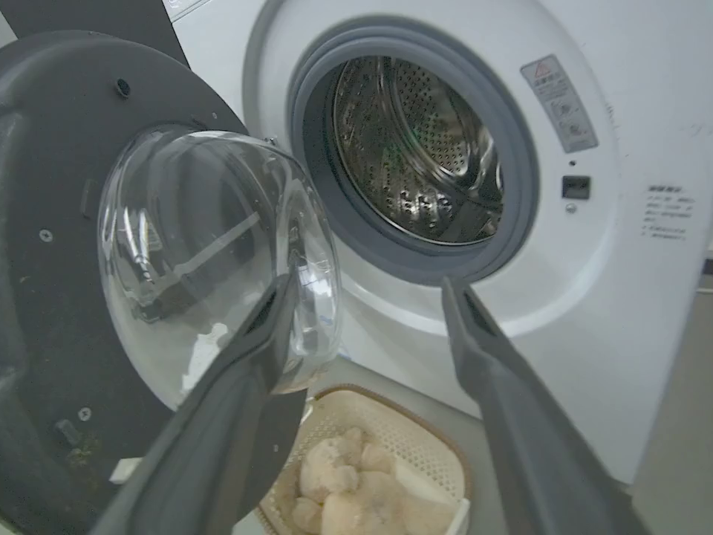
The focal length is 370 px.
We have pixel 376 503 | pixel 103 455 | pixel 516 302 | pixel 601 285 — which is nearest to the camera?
pixel 103 455

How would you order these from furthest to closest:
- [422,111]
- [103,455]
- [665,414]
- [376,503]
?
[422,111]
[665,414]
[376,503]
[103,455]

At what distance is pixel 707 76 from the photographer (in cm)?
20.5

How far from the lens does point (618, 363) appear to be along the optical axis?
0.377m

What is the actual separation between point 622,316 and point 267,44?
48.6 cm

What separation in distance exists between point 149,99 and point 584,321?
1.484ft

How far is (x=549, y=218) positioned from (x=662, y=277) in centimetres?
10.3

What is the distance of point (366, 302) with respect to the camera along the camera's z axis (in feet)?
2.047

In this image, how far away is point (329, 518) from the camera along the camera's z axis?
0.515 meters

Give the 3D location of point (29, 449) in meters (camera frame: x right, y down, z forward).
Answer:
(-0.171, 0.096, 0.183)

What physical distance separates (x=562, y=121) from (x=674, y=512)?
56.7cm

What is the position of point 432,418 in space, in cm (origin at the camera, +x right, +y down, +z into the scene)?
(14.4, 28.6, 68.6)

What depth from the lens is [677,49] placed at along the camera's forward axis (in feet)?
0.677

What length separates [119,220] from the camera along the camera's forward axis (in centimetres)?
23.9

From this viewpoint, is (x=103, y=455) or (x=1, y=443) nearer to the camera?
(x=1, y=443)

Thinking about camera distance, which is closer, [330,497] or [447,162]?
[330,497]

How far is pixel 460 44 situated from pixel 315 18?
0.518 feet

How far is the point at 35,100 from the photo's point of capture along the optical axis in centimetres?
20.8

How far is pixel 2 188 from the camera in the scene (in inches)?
7.33

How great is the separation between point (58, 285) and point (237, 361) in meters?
0.196

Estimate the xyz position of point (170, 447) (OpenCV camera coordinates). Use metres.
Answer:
(-0.032, 0.031, 0.061)

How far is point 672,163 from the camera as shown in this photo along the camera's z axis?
24.3cm

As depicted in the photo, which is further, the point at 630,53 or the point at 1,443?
the point at 630,53
